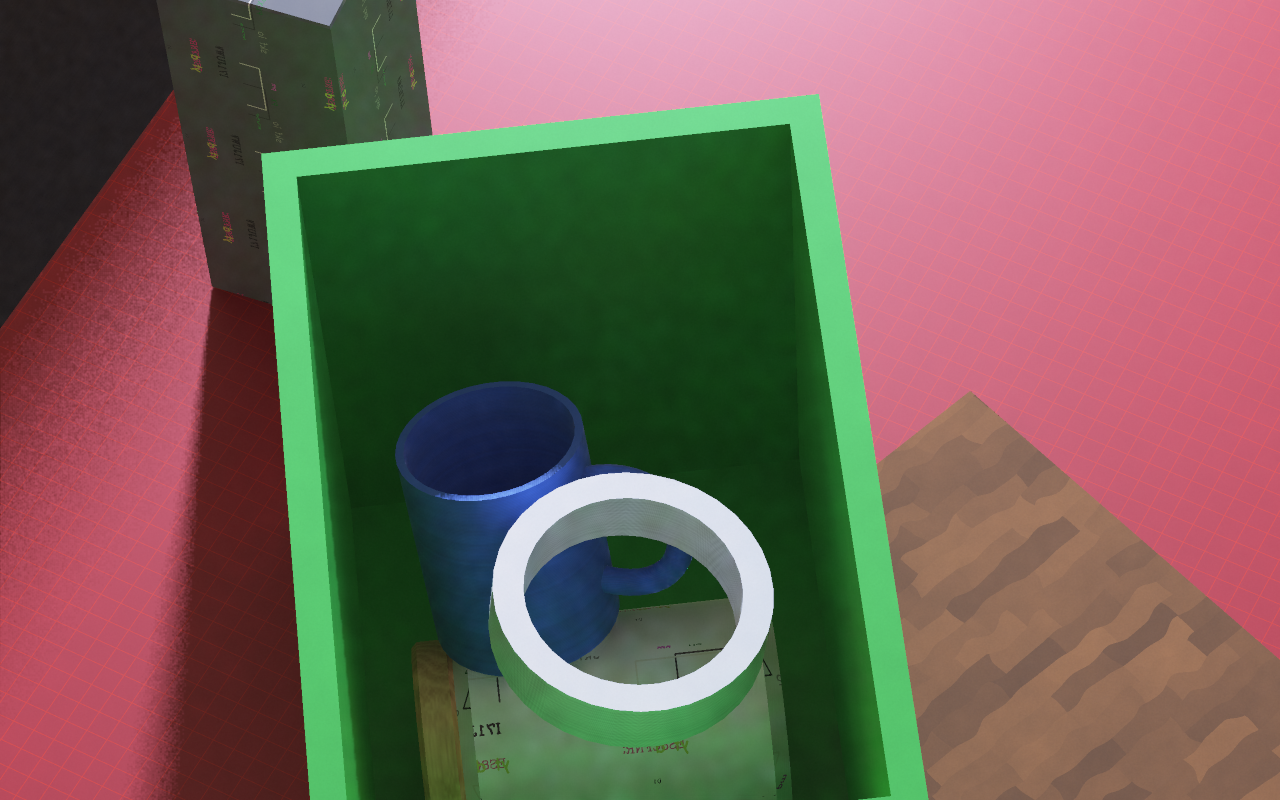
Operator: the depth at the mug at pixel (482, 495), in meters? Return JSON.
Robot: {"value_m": 1.76}
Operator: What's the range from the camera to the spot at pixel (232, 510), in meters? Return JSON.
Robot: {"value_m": 1.97}
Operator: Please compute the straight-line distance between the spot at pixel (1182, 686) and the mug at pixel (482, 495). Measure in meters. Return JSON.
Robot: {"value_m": 0.31}
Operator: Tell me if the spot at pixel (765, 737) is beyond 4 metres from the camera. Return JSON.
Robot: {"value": false}
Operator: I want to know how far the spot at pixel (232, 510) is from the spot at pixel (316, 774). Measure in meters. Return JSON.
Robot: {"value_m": 0.34}
